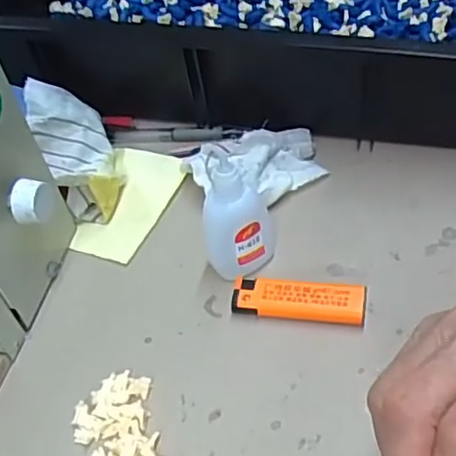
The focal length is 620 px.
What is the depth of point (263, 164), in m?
0.438
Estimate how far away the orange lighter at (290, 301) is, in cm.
37.5
